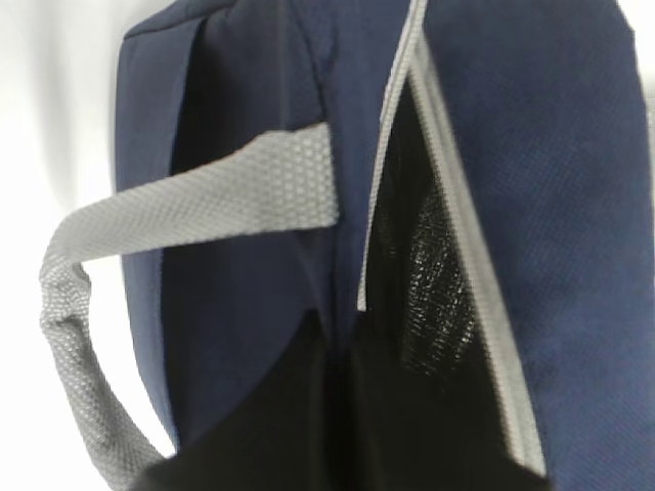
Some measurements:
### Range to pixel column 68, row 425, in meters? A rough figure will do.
Estimated at 0.31 m.

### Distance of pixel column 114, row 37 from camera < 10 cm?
No

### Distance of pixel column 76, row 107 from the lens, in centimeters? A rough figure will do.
Close to 29 cm.

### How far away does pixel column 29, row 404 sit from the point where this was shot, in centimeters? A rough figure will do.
Roughly 30 cm from the viewpoint.

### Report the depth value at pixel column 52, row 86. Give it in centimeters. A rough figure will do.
Its depth is about 28 cm.

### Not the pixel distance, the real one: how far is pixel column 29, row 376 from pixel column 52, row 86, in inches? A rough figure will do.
~7 in

